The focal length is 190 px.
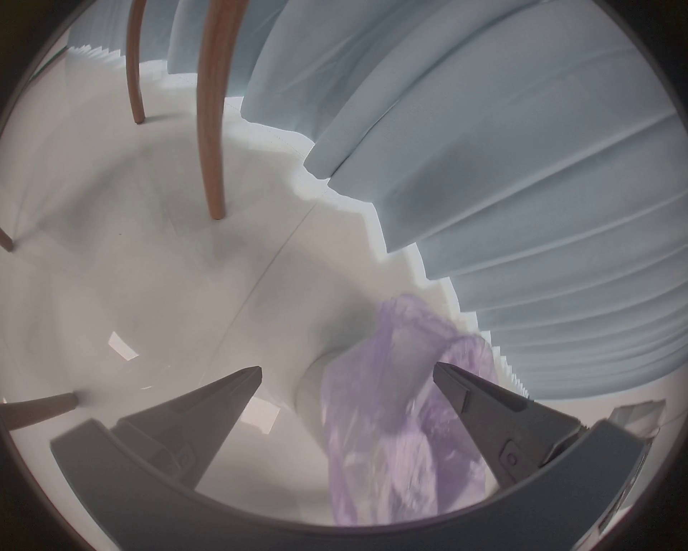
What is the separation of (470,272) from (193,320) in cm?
69.2

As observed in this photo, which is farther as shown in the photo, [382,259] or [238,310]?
[382,259]

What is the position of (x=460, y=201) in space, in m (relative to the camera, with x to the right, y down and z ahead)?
(0.206, -0.131, 0.281)

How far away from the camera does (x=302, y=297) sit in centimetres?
33.1

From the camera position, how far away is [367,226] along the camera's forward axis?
0.464m

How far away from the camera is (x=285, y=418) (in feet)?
0.851

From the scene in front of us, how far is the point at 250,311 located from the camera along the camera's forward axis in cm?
27.8

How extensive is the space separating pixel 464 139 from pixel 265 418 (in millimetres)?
588

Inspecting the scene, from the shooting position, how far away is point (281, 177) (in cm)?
36.1

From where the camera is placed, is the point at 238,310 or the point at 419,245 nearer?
the point at 238,310

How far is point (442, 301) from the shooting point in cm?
58.1

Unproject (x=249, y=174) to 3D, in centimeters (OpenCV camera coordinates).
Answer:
(-19.1, -20.5, 32.3)

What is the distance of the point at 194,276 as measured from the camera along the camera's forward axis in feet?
0.791

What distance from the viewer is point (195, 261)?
0.246 metres

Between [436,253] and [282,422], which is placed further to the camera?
[436,253]

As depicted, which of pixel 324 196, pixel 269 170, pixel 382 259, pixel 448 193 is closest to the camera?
pixel 448 193

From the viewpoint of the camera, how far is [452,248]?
431mm

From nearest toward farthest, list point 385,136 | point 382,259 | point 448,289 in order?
point 385,136 < point 382,259 < point 448,289

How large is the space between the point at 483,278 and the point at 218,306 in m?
0.667

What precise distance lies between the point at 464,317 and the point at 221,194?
81.6 cm

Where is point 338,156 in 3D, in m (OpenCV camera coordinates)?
(-0.010, -0.224, 0.313)

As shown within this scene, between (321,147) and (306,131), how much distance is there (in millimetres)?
134

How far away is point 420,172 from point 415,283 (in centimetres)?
30.6
